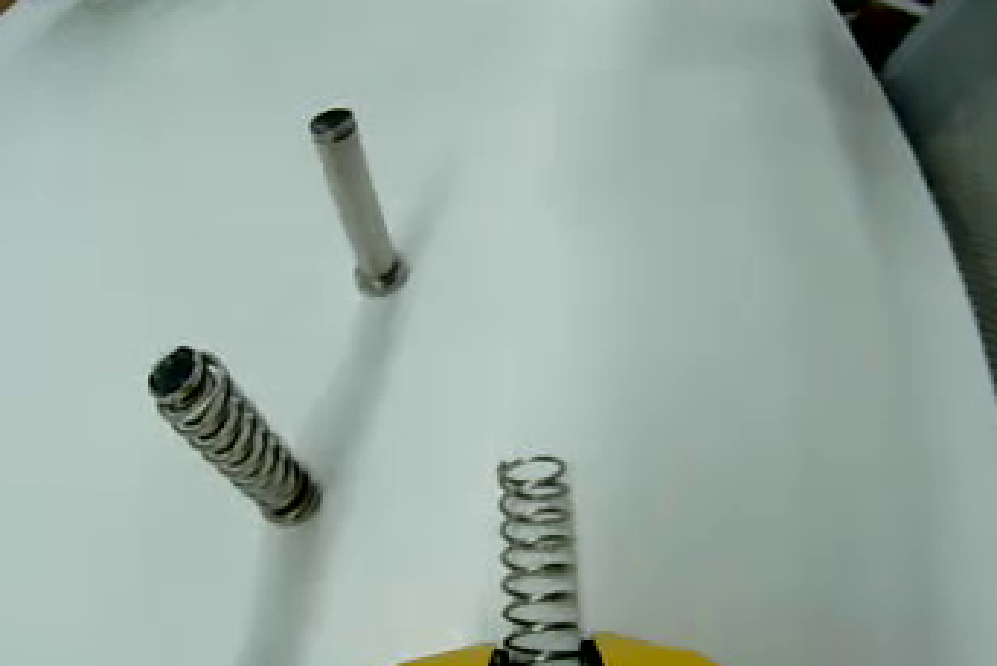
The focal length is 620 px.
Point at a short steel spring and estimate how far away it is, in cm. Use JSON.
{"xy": [545, 638], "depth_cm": 12.4}
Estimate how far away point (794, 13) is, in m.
0.292
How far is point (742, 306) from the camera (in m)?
0.173
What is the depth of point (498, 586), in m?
0.132
